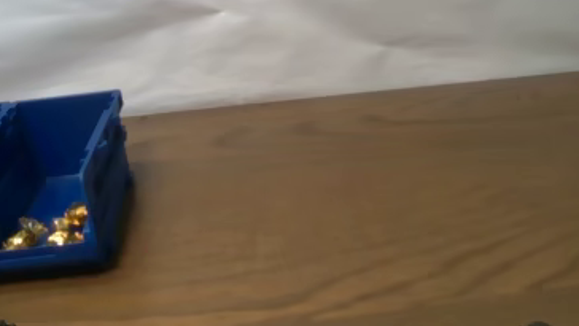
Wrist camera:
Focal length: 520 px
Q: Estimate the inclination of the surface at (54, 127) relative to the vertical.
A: approx. 2°
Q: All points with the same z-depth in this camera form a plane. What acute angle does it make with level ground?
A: approx. 60°
